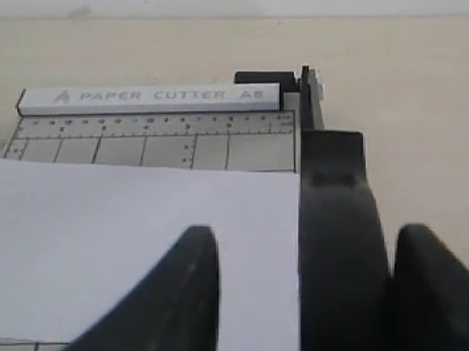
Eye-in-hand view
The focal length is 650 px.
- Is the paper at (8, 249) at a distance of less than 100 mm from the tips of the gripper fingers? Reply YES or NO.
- NO
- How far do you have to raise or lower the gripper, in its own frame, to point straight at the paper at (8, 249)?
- down by 118 mm
